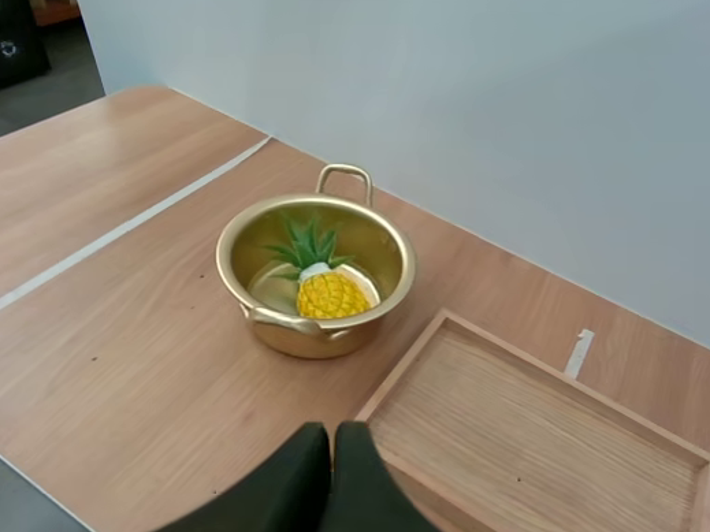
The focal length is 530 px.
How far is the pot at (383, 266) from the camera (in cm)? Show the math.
Actual size ≈ 15.9 cm
Opposite edges: (277, 197), (364, 344)
Size in pixels = √((364 - 277)² + (344 - 197)²) = 171 px
Depth = focal length · actual size / size in pixels = 530 · 15.9 / 171 = 49.3 cm
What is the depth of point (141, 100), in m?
0.70
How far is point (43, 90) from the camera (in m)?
2.02
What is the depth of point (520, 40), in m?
0.46
